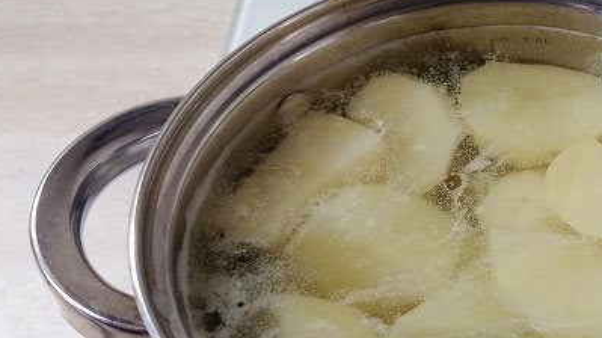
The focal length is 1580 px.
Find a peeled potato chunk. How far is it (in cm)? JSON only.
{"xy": [376, 248], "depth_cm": 52.4}
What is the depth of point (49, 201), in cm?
48.2
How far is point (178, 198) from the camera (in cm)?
50.7
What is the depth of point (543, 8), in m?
0.552
